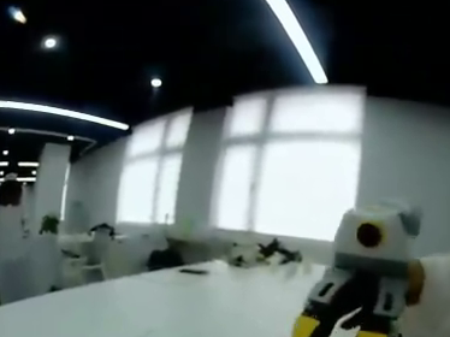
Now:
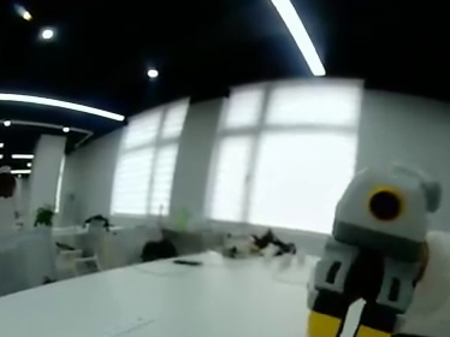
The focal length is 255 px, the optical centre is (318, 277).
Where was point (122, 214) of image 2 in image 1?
[127, 223]
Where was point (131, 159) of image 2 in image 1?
[136, 168]
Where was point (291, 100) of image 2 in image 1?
[294, 108]
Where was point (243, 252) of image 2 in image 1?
[249, 260]
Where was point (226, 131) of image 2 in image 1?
[231, 140]
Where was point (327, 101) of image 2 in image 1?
[330, 109]
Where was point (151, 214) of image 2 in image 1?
[156, 223]
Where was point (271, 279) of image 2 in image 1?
[277, 288]
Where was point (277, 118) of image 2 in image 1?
[281, 127]
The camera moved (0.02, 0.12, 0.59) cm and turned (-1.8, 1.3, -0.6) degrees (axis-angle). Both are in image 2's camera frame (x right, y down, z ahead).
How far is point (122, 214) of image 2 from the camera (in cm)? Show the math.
Match in image 1: (127, 223)
Lens distortion: too large to triangulate
Depth ~ 281.2 cm
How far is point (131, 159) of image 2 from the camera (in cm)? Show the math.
Match in image 1: (136, 168)
Lens distortion: too large to triangulate
Depth ~ 263.6 cm
